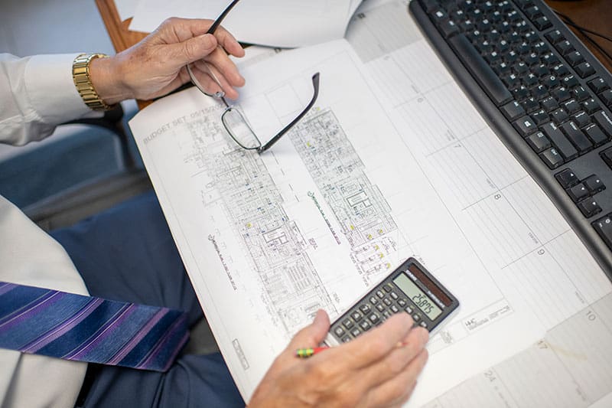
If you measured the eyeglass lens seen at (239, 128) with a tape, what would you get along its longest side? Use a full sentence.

Tip to tip, the eyeglass lens seen at (239, 128) measures about 5.5 centimeters.

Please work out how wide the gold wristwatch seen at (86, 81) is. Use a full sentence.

To grasp the gold wristwatch seen at (86, 81), the gripper must open about 6.8 centimeters.

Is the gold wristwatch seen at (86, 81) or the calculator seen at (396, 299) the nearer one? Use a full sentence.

Comparing the gold wristwatch seen at (86, 81) and the calculator seen at (396, 299), the smaller distance from the camera belongs to the calculator.

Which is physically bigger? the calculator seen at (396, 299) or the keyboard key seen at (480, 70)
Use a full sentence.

Setting the calculator seen at (396, 299) against the keyboard key seen at (480, 70), the bigger one is the calculator.

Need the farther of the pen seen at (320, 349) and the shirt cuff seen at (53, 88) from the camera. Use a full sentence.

As for the pen seen at (320, 349) and the shirt cuff seen at (53, 88), the farther away is the shirt cuff.

